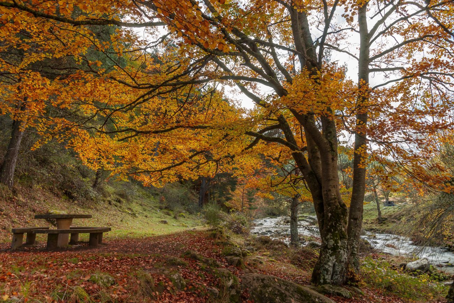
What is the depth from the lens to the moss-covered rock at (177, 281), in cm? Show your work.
Opposite edges: (174, 273), (182, 289)
True size across the view: about 30.9 cm
Size in pixels = sqrt((182 - 174)^2 + (289 - 273)^2) = 18 px
Focal length: about 230 px
Distance = focal length * true size / size in pixels = 230 * 30.9 / 18 = 394.8 cm
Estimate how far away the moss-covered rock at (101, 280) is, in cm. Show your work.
Opposite edges: (90, 275), (114, 283)
True size across the view: about 35.7 cm
Size in pixels = sqrt((114 - 90)^2 + (283 - 275)^2) = 25 px
Distance = focal length * true size / size in pixels = 230 * 35.7 / 25 = 328.4 cm
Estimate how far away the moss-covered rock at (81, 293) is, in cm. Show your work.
Opposite edges: (69, 301), (91, 301)
True size across the view: about 26.3 cm
Size in pixels = 91 - 69 = 22 px
Distance = focal length * true size / size in pixels = 230 * 26.3 / 22 = 275.0 cm
